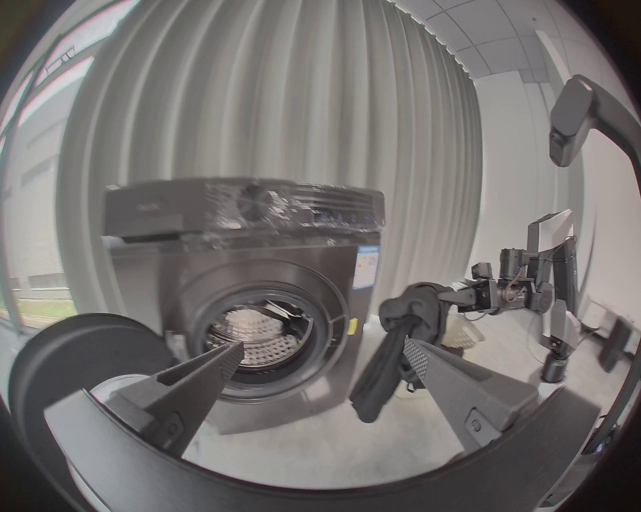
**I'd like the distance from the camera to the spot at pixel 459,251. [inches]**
62 in

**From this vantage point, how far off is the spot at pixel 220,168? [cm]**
58 cm

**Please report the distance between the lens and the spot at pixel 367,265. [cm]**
41 cm

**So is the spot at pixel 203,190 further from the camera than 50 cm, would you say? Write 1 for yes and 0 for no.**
0

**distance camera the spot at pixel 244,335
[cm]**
61 cm

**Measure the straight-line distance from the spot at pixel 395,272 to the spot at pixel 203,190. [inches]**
46 in

